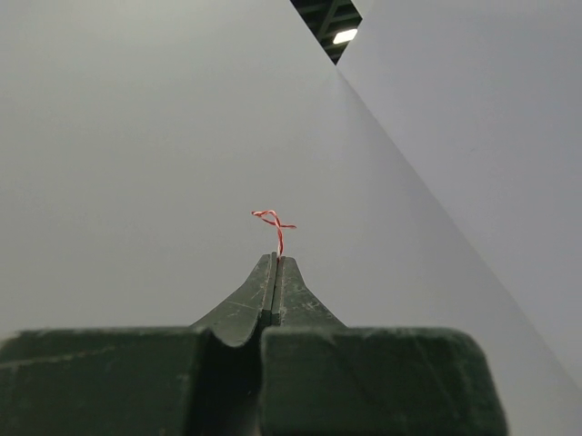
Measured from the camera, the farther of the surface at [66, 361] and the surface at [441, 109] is the surface at [441, 109].
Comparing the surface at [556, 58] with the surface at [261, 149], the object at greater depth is the surface at [261, 149].
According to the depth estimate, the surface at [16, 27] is 50 cm from the camera.
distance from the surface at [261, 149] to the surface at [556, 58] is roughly 42 cm
